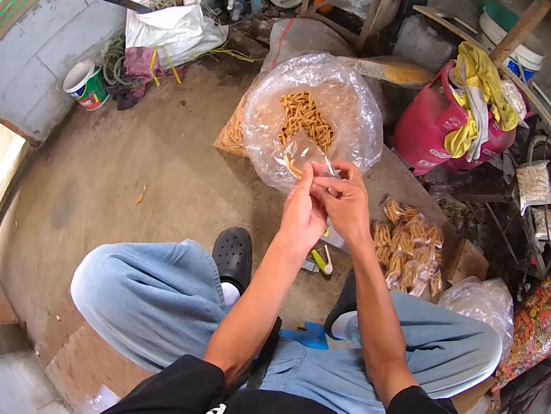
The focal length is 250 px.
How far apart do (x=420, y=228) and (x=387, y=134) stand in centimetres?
35.6

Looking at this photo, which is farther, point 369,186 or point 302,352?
point 369,186

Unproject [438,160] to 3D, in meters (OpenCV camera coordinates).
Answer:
(0.525, -0.147, 0.651)

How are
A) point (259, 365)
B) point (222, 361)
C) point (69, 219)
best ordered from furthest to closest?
point (69, 219) > point (259, 365) > point (222, 361)

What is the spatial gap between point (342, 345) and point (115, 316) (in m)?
0.67

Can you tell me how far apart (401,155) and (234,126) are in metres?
0.59

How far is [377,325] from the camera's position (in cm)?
34.2

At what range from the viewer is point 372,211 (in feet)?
2.55

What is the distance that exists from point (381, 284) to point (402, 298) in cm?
26.2

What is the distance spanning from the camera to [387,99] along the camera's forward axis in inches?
29.38

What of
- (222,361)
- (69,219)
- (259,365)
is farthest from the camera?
(69,219)

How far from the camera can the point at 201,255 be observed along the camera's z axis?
521 mm

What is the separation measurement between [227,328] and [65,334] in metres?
0.90

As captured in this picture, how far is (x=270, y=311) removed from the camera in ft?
1.15

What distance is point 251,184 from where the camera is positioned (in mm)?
785

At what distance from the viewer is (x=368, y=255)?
0.36 metres

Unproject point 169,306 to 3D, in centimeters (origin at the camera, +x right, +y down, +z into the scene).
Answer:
(-15.2, 14.5, 31.0)

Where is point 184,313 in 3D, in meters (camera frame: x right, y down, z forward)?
(-0.137, 0.164, 0.333)

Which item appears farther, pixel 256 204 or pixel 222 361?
pixel 256 204

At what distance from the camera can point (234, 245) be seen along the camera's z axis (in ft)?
2.21

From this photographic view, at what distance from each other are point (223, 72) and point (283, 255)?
0.83m

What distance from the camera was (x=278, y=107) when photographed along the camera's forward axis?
0.58 meters

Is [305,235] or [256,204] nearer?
[305,235]
